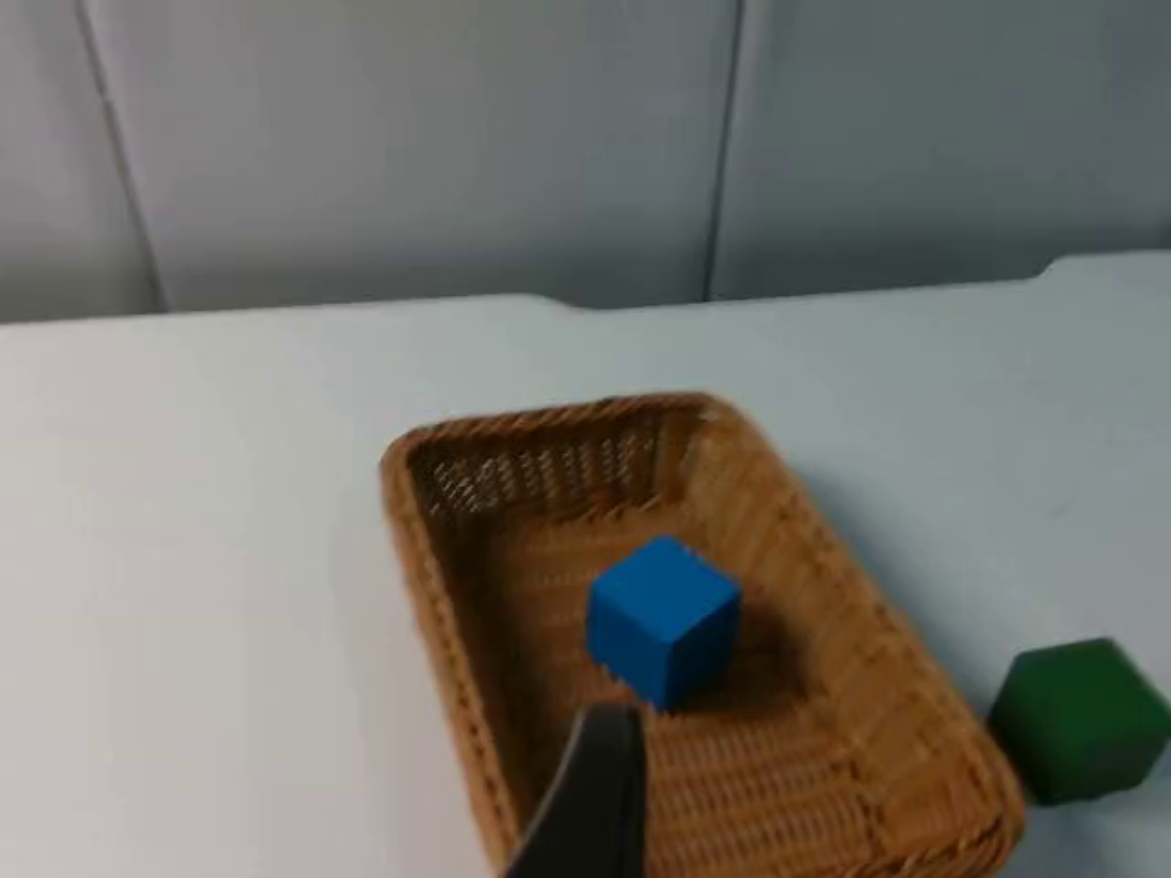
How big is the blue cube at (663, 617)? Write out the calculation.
True size ≈ 6.8 cm
Opposite edges: (616, 677), (709, 562)
Apparent size = sqrt((709 - 616)^2 + (677 - 562)^2) = 148 px
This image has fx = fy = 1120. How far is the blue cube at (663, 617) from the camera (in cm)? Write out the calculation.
Distance = focal length * true size / apparent size = 1120 * 6.8 / 148 = 51.5 cm
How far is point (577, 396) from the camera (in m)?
0.719
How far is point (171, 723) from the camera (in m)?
0.507
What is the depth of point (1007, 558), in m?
0.619
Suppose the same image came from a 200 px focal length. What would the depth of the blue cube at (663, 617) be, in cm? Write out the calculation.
Distance = focal length * true size / apparent size = 200 * 6.8 / 148 = 9.2 cm
